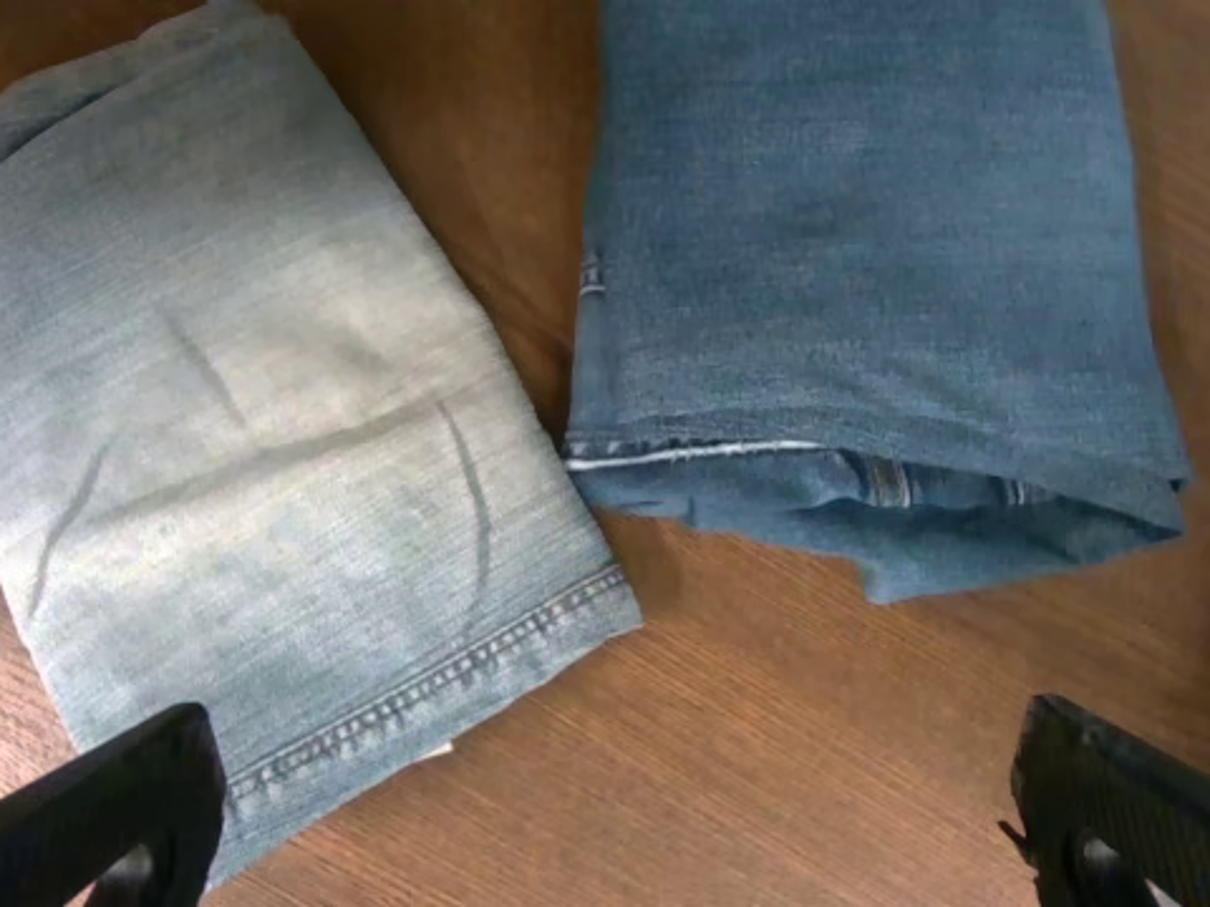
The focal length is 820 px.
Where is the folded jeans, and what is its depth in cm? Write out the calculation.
Position in the image: (863, 253)
Opposite edges: (581, 302), (1145, 302)
Span in pixels = 1145 − 581 = 564 px
Actual span ≈ 18.2 cm
Distance from the camera = focal length × actual span / span in pixels = 820 × 18.2 / 564 = 26.5 cm
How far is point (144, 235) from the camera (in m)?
0.250
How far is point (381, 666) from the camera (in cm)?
24.3
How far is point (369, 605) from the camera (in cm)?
24.5
